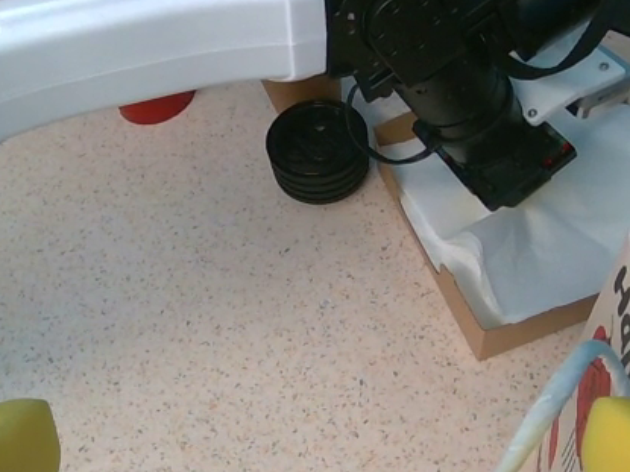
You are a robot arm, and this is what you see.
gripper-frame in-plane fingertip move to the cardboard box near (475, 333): right: 0.11 meters / down: 0.19 meters
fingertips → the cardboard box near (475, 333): 0.35 meters
